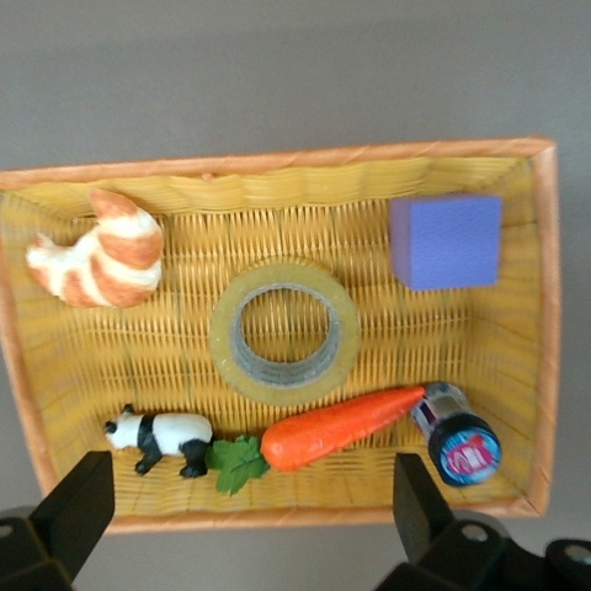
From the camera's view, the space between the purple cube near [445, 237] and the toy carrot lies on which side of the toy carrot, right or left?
right
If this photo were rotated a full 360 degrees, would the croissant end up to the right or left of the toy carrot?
left
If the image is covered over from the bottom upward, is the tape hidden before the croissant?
yes
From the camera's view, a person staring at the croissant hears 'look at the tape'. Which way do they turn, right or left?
right
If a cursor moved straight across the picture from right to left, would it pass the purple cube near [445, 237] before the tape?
yes
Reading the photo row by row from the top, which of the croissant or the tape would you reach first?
the croissant
